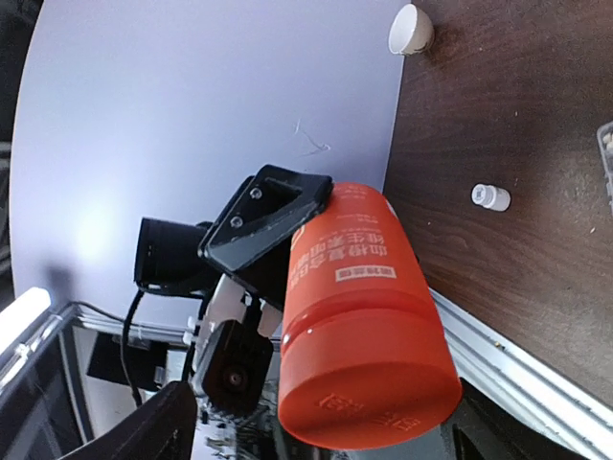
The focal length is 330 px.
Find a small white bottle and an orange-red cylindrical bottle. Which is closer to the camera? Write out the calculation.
Small white bottle: at (494, 198), depth ~ 36.3 cm
Orange-red cylindrical bottle: at (369, 380), depth ~ 6.9 cm
Compare the depths: 6.9 < 36.3
Answer: orange-red cylindrical bottle
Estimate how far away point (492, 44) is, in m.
0.401
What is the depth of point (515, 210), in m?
0.360
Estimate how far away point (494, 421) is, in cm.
6.3
